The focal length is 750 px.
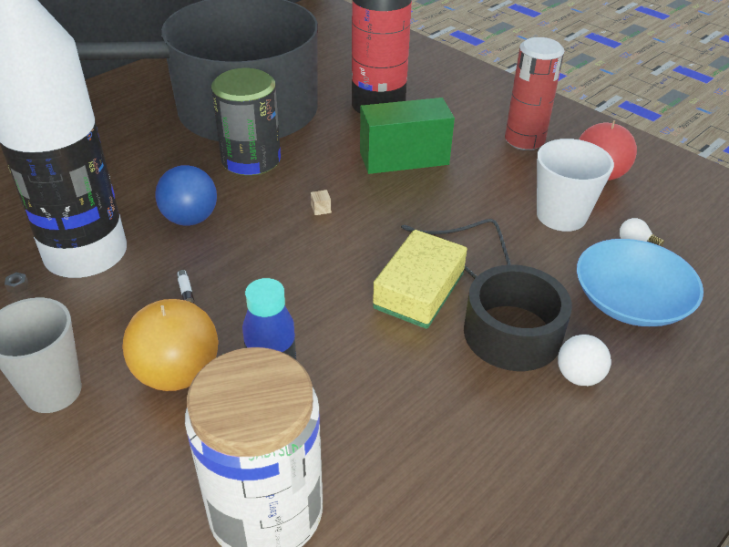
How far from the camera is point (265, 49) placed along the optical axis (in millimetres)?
1089

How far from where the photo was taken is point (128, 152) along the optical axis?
955 mm

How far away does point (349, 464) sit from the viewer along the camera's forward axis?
0.622 meters

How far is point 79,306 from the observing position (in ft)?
2.466

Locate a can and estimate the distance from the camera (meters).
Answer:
[247, 120], 0.865 meters

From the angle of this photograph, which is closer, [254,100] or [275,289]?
[275,289]

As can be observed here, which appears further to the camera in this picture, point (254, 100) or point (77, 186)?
point (254, 100)

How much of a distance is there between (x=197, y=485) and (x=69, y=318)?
0.572ft

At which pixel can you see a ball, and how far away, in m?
(584, 360), 0.658 m

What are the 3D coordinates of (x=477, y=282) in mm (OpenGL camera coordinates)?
(108, -8, -717)

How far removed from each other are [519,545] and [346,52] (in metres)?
0.826

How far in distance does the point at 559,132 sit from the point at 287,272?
446 mm

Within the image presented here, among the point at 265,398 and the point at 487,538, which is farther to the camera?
the point at 487,538

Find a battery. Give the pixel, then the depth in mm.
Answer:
(185, 286), 760 mm

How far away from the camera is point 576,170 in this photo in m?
0.866

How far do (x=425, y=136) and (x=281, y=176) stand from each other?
0.183 m

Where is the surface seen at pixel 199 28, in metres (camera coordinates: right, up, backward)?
(-0.229, 0.339, -1.040)

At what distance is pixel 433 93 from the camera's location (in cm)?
107.9

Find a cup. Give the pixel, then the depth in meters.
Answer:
(568, 194), 0.809 meters

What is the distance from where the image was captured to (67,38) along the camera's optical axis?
0.658 meters

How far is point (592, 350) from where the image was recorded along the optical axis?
660 mm
